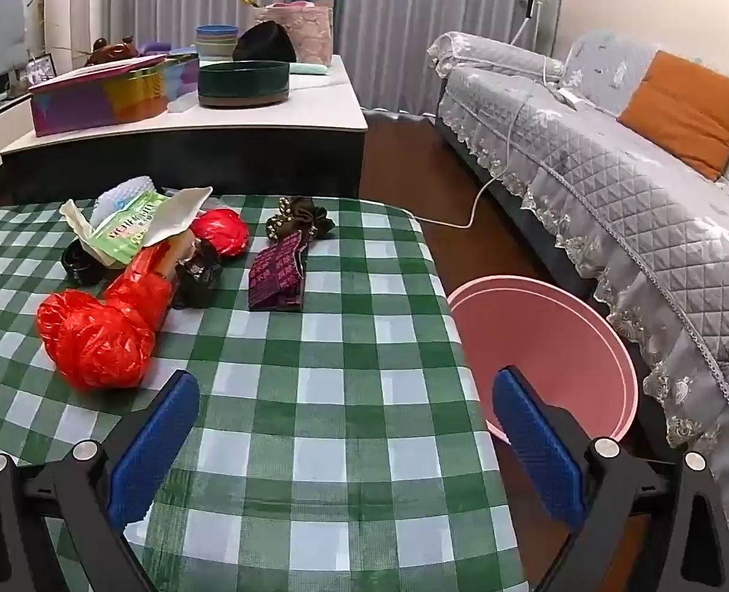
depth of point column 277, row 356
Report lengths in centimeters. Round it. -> 27
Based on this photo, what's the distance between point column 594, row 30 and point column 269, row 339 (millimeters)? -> 2079
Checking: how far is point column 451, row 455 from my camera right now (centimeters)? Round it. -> 22
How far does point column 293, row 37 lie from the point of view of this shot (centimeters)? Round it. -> 75
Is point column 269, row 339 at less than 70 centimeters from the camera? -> yes
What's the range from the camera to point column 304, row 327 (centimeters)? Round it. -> 29
